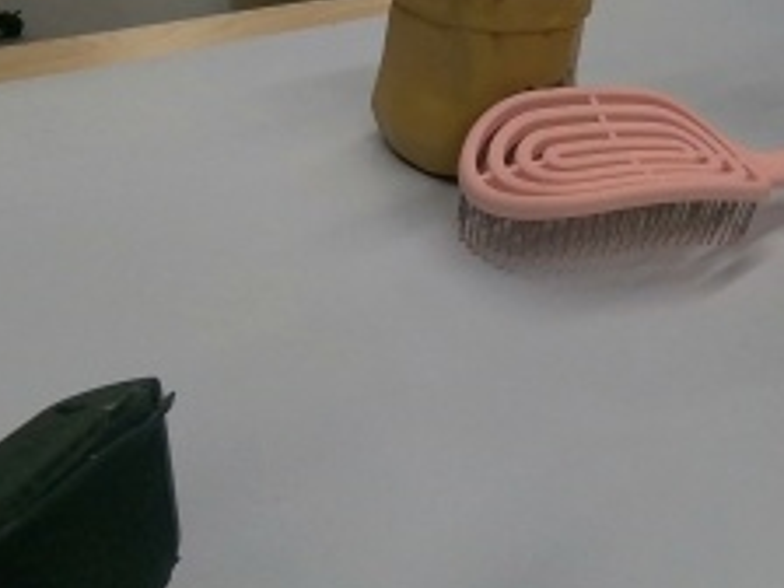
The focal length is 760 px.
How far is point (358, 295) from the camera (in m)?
0.249
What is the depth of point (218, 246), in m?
0.260
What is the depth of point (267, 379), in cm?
21.5
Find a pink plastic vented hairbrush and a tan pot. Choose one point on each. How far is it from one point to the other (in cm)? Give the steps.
Pink plastic vented hairbrush: pixel (600, 173), depth ≈ 26.3 cm
Tan pot: pixel (481, 43), depth ≈ 27.4 cm
Gap in the image plane ≈ 6.4 cm
Depth gap = 27.4 - 26.3 = 1.1 cm
Distance = sqrt(gap in the image plane^2 + depth gap^2) = sqrt(6.4^2 + 1.1^2) = 6.5 cm
